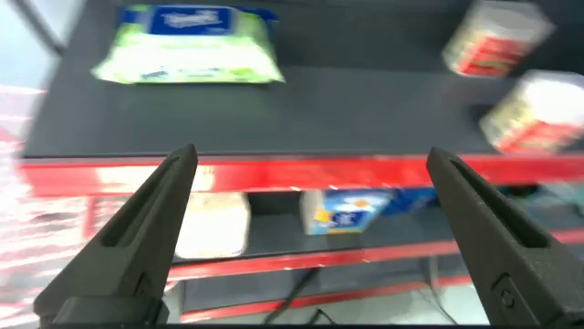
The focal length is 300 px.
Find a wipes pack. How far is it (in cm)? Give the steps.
Pixel: (187, 45)
Edge pixels: (112, 43), (272, 43)
Apparent size = 272 - 112 = 160 px
Actual size ≈ 18.4 cm
Depth = focal length · actual size / apparent size = 300 · 18.4 / 160 = 34.5 cm
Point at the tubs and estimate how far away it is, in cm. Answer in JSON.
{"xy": [538, 115], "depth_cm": 33.6}
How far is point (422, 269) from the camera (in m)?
1.174
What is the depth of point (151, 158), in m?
0.312
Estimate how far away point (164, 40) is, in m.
0.331
